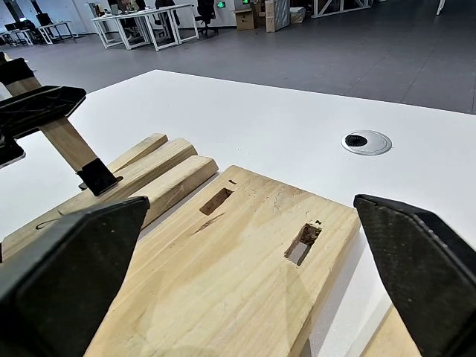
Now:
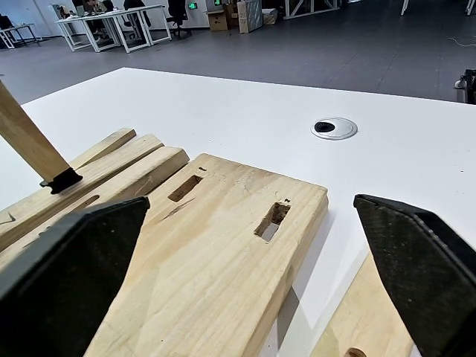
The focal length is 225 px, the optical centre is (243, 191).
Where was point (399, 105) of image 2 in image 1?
[438, 120]
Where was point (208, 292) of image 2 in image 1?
[239, 315]
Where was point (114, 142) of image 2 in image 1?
[147, 147]
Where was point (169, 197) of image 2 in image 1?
[200, 210]
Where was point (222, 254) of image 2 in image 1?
[253, 275]
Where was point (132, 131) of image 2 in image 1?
[164, 136]
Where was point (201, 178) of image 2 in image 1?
[231, 192]
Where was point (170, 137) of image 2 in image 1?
[201, 144]
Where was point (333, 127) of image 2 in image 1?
[365, 141]
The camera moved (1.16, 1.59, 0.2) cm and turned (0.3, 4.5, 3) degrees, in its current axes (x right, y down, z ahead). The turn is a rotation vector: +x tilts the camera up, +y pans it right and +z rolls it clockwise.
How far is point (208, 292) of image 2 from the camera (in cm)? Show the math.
In image 1: (239, 315)
Lens distortion: small
Corrected for the turn = (239, 315) rotated by (-0.3, -4.5, -3) degrees = (228, 317)
Parallax in y = 317 - 292 = 25 px
Pixels from centre = 317 - 191 = 126 px
Depth = (focal length · move down - pixels from centre · move ahead) / parallax = (225 · 1.59 - 126 · 0.2) / 25 = (357.75 - 25.2) / 25 = 332.55 / 25 = 13.3 cm
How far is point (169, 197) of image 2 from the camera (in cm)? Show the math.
In image 1: (200, 210)
Lens distortion: small
Corrected for the turn = (200, 210) rotated by (-0.3, -4.5, -3) degrees = (182, 214)
Parallax in y = 214 - 197 = 17 px
Pixels from centre = 214 - 191 = 23 px
Depth = (focal length · move down - pixels from centre · move ahead) / parallax = (225 · 1.59 - 23 · 0.2) / 17 = (357.75 - 4.6) / 17 = 353.15 / 17 = 20.8 cm
